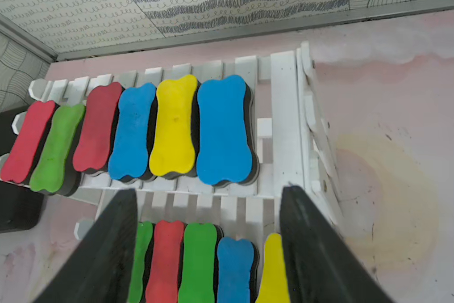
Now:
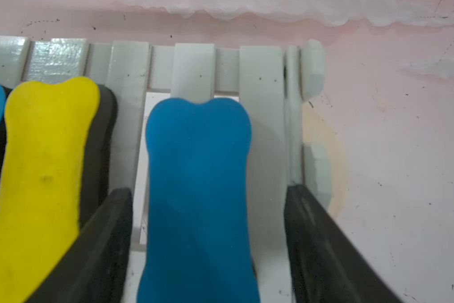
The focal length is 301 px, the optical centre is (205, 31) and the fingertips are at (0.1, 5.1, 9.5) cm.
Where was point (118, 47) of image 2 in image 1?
[206, 65]
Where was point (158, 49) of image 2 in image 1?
[226, 63]
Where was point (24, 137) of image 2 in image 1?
[165, 102]
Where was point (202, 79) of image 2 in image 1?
[250, 74]
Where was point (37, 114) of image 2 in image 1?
[170, 92]
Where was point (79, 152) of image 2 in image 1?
[189, 106]
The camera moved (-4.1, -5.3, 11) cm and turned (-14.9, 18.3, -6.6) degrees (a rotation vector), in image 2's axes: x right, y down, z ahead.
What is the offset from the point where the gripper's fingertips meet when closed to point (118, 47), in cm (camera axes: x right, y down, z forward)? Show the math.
Match in image 1: (206, 65)
Lens distortion: small
Without the rotation = (206, 65) rotated by (14.9, -18.3, 6.6) degrees = (106, -21)
Disparity in y = -21 - 47 = -68 px
Pixels from centre = -21 - 31 = -52 px
Depth = (focal length · move down - pixels from centre · move ahead) / disparity = (301 · (-5.3) - (-52) · 11) / (-68) = (-1595.3 - (-572)) / (-68) = -1023.3 / (-68) = 15.0 cm
Right of the camera = (x - centre x) · depth / focal length = (118 - 205) · 15.0 / 301 = -4.3 cm
Down from the camera = (y - centre y) · depth / focal length = (47 - 31) · 15.0 / 301 = 0.8 cm
Offset = (right, down, depth) - fingertips = (-4.3, 0.8, 15.0) - (0.1, 5.1, 9.5) = (-4.4, -4.3, 5.5) cm
Between the fingers? no
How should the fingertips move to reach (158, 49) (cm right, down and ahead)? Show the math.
Match in image 1: (226, 63)
Lens distortion: small
Without the rotation = (226, 63) rotated by (14.9, -18.3, 6.6) degrees = (128, -20)
Disparity in y = -20 - 49 = -69 px
Pixels from centre = -20 - 31 = -51 px
Depth = (focal length · move down - pixels from centre · move ahead) / disparity = (301 · (-5.3) - (-51) · 11) / (-69) = (-1595.3 - (-561)) / (-69) = -1034.3 / (-69) = 15.0 cm
Right of the camera = (x - centre x) · depth / focal length = (158 - 205) · 15.0 / 301 = -2.3 cm
Down from the camera = (y - centre y) · depth / focal length = (49 - 31) · 15.0 / 301 = 0.9 cm
Offset = (right, down, depth) - fingertips = (-2.3, 0.9, 15.0) - (0.1, 5.1, 9.5) = (-2.4, -4.2, 5.5) cm
Between the fingers? no
